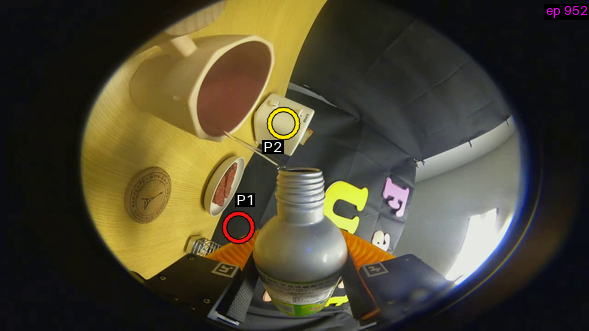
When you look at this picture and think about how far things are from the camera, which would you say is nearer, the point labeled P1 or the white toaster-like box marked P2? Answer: The white toaster-like box marked P2
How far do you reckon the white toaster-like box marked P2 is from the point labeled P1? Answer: 54.1 cm
